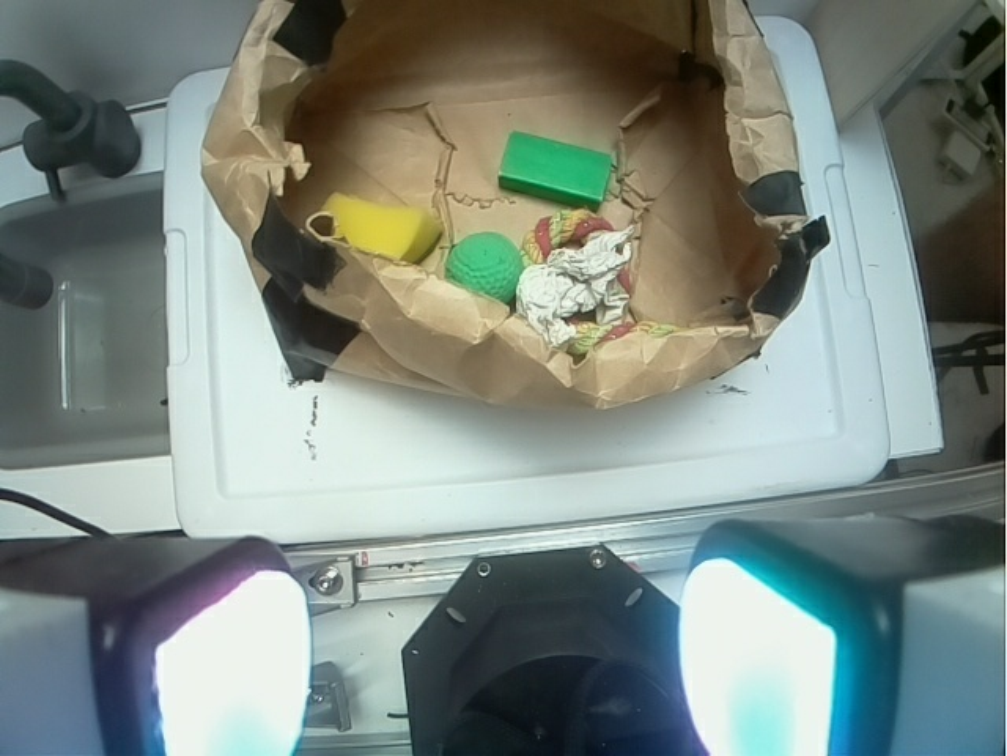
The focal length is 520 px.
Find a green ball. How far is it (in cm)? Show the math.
Position in the image: (485, 265)
Edge pixels: (450, 249), (519, 275)
Size in pixels = √((519 − 450)² + (275 − 249)²) = 74 px
Real size ≈ 3.9 cm
Distance from the camera = focal length × real size ÷ size in pixels = 520 × 3.9 ÷ 74 = 27.4 cm
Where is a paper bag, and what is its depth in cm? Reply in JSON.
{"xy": [394, 339], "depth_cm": 20.8}
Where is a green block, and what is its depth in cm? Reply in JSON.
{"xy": [556, 167], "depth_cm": 29.2}
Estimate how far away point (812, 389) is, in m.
0.295
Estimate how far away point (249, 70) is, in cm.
21.1
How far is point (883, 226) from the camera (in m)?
0.305
